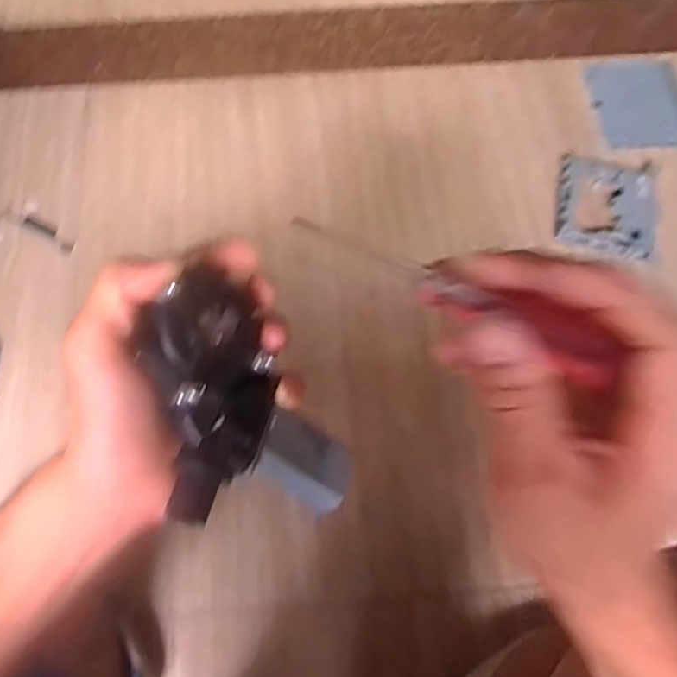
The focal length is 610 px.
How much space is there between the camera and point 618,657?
0.268 meters

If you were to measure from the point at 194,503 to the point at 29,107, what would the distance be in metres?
0.928

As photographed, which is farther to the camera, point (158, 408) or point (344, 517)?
point (344, 517)

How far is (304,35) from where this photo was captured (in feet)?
3.347

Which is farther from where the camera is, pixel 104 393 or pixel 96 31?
pixel 96 31

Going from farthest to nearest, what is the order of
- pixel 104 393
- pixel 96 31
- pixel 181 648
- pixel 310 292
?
pixel 96 31, pixel 310 292, pixel 181 648, pixel 104 393

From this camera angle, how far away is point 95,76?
38.29 inches

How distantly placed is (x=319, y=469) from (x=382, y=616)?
0.520 m

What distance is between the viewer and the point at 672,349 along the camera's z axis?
0.673 feet

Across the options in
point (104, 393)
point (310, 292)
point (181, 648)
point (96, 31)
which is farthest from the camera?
point (96, 31)

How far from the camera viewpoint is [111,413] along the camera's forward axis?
26.5 centimetres

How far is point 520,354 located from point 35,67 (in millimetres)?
1074

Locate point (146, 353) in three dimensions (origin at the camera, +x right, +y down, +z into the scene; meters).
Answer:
(-0.089, 0.006, 0.273)

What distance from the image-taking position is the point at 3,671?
28.5 cm

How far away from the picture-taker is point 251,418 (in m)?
0.300

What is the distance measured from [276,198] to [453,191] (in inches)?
10.62

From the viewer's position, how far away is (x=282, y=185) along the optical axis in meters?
0.919

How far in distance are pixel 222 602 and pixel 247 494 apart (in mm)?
122

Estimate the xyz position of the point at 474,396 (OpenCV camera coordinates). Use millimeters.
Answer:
(47, 19, 233)

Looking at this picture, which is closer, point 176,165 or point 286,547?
point 286,547

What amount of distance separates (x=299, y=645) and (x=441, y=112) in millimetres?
786

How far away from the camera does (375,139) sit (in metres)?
0.948

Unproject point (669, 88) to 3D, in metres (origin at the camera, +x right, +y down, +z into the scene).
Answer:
(0.530, -0.414, 1.018)
